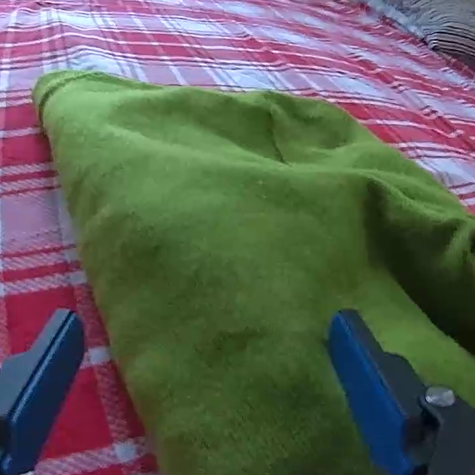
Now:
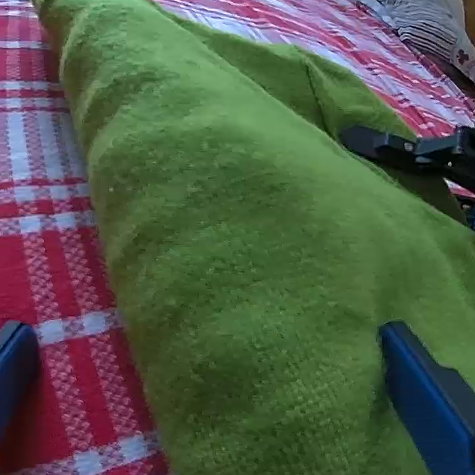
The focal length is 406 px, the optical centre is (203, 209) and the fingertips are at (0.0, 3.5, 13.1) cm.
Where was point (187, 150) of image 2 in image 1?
[158, 221]
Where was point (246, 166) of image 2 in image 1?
[208, 226]
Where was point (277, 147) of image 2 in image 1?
[237, 204]
